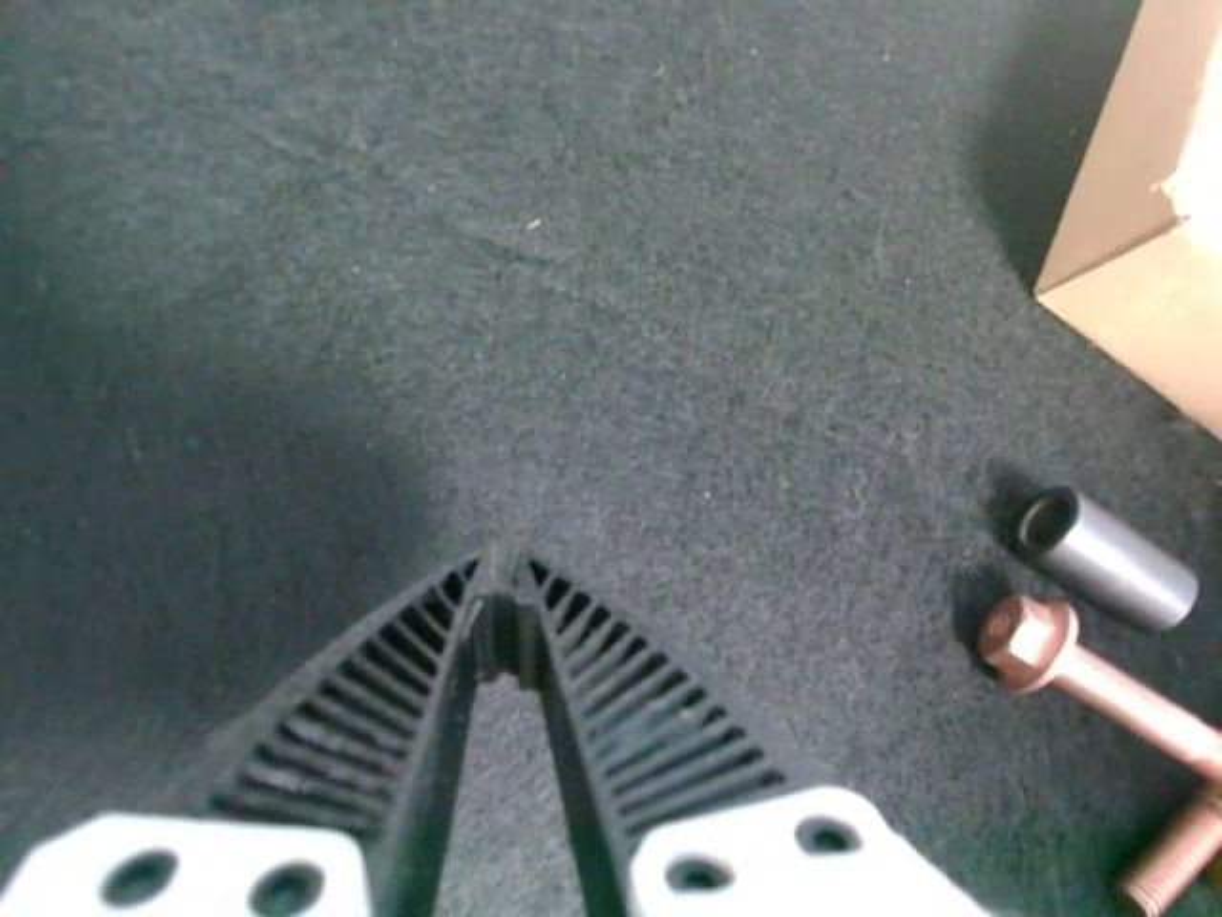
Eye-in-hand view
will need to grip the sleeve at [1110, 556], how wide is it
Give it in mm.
16 millimetres.
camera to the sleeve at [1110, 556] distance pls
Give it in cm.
16.9 centimetres.
